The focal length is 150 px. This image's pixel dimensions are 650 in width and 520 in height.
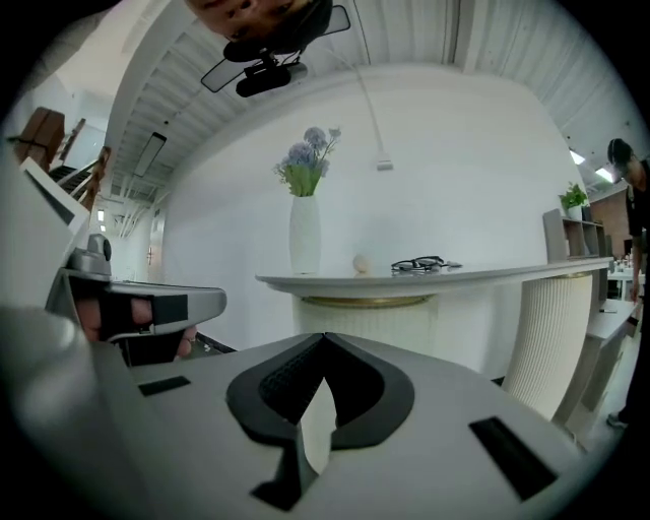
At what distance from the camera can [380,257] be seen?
736 mm

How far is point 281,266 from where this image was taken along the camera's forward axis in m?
0.928

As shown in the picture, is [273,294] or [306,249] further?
[273,294]

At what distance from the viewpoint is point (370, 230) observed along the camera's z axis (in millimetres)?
764

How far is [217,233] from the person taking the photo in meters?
1.179

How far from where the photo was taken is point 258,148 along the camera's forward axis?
1.098m

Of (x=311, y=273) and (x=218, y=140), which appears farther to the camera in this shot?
(x=218, y=140)

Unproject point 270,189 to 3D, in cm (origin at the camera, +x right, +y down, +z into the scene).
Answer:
(-38.3, -48.5, 100.4)

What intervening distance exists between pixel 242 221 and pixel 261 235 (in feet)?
0.800

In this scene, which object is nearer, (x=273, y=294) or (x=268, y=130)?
(x=273, y=294)

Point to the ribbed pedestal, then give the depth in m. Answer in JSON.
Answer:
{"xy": [371, 321], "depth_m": 0.223}

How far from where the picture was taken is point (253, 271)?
3.294ft

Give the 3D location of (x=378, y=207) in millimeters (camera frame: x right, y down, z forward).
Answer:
(283, -261, 757)

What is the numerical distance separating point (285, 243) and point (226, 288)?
0.664 meters

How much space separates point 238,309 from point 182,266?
1.121m

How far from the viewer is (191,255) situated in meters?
1.339

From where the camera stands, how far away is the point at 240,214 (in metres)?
1.090

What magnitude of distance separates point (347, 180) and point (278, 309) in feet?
2.907
